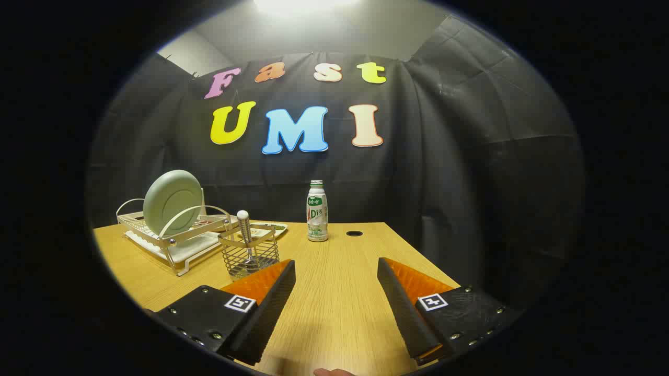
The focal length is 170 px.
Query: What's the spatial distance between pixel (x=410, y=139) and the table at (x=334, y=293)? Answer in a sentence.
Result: In the real scene, pixel (x=410, y=139) and the table at (x=334, y=293) are separated by 865mm, point to point.
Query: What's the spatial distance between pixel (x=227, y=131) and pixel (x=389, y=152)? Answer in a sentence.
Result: In the real scene, pixel (x=227, y=131) and pixel (x=389, y=152) are separated by 908mm, point to point.
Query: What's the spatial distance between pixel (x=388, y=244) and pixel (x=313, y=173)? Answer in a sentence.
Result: In the real scene, pixel (x=388, y=244) and pixel (x=313, y=173) are separated by 529mm, point to point.
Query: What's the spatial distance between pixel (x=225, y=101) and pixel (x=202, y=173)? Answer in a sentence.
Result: In the real scene, pixel (x=225, y=101) and pixel (x=202, y=173) are separated by 547mm, point to point.
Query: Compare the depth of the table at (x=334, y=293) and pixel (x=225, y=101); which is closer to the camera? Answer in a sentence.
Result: Depth-wise, of the table at (x=334, y=293) and pixel (x=225, y=101), the nearer is the table at (x=334, y=293).
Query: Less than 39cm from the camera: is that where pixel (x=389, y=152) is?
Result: No.
